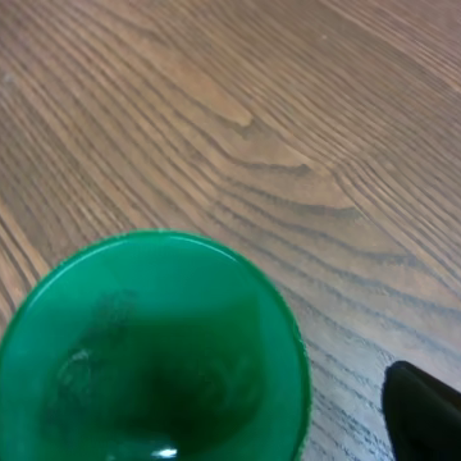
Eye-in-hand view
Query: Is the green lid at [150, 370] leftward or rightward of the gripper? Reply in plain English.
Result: With the gripper as reference, the green lid at [150, 370] sits to the left.
